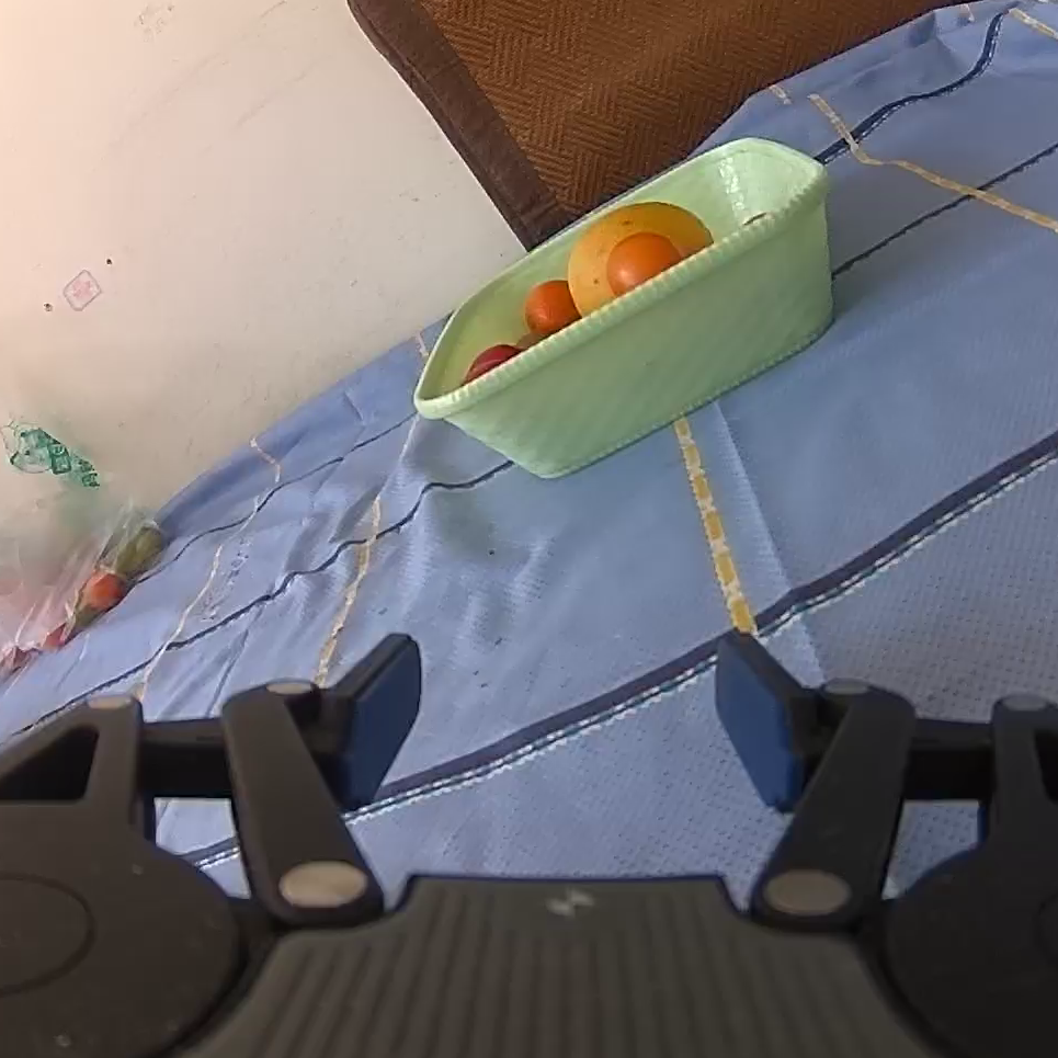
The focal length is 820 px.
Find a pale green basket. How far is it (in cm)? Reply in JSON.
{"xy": [749, 300], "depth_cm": 26.5}
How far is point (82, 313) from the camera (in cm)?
57.9
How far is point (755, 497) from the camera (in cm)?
22.9
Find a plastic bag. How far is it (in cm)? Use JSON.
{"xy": [7, 538], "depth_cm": 55.4}
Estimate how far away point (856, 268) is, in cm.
30.6
